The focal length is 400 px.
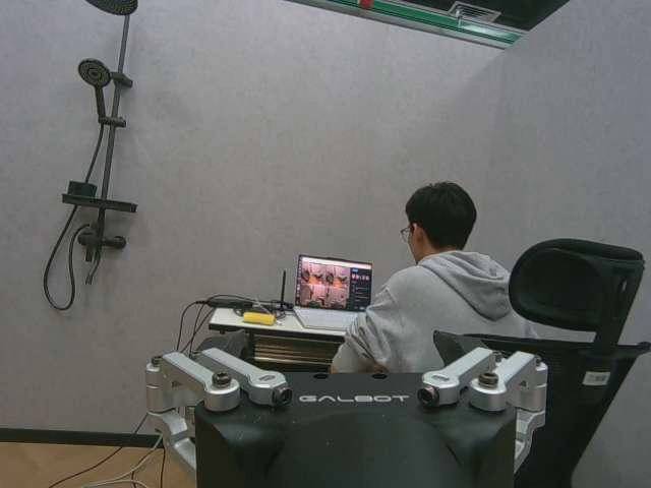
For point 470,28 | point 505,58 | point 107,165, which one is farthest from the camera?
point 470,28

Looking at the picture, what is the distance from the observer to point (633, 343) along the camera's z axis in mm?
1169

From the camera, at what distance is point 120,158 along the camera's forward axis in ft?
5.850

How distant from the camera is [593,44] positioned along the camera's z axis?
146.1 centimetres

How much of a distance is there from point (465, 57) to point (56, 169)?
2.011 m

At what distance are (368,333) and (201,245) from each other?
1.138 metres

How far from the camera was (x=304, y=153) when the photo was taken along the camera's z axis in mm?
1906

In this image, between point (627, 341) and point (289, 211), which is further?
point (289, 211)

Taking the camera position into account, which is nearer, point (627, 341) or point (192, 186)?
point (627, 341)

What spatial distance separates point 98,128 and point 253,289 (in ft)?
3.285

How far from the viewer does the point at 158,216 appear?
181.7 centimetres

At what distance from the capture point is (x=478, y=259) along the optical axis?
3.345ft

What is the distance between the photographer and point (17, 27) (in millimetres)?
1703

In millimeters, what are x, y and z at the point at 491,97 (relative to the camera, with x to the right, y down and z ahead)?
(873, -772, 2038)

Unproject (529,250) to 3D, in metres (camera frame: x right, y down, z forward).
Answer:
(0.371, 0.006, 0.711)

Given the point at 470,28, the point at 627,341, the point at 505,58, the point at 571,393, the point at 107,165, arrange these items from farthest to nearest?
the point at 470,28 → the point at 505,58 → the point at 107,165 → the point at 627,341 → the point at 571,393

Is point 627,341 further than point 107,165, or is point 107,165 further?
point 107,165

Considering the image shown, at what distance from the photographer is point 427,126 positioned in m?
1.994

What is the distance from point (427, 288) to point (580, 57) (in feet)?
4.052

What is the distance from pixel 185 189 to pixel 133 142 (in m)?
0.305

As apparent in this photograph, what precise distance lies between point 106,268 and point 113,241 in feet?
0.466

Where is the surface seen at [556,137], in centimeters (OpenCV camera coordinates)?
(94.1, -43.9, 158.7)

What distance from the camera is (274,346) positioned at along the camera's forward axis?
4.815 ft
